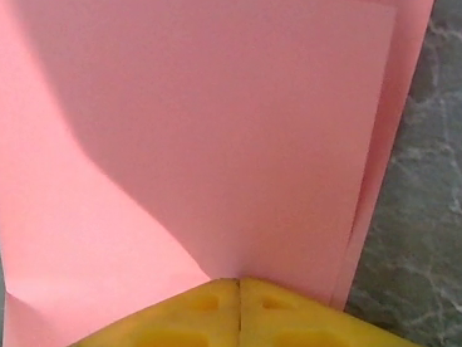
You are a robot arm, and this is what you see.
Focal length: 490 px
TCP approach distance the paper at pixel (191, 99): 0.9 centimetres.
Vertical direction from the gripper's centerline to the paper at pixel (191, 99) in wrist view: Up.
